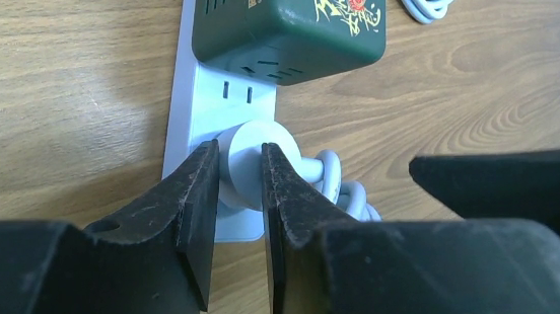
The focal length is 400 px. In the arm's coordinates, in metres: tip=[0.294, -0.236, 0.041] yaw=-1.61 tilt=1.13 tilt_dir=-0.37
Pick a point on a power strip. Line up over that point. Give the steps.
Power strip: pixel (213, 100)
Going straight down, the gripper lands at: (239, 150)
Error right in the image ≈ 0.000 m
Error up in the image ≈ 0.022 m
Image right, in the arm's axes = (cos(yaw), sin(yaw)) = (cos(-1.61), sin(-1.61)) = (-0.039, -0.999)
Image up, in the arm's axes = (-sin(yaw), cos(yaw)) = (0.999, -0.039)
Move = error right * image right + error up * image up = 0.000 * (-0.039, -0.999) + 0.022 * (0.999, -0.039) = (0.022, -0.001) m
Goal = tip + move = (0.294, -0.236) + (0.022, -0.001) = (0.316, -0.237) m
Length of the move = sqrt(0.022^2 + (-0.001)^2) = 0.022 m
Already lined up (within 0.02 m)? 0.022 >= 0.02, so no
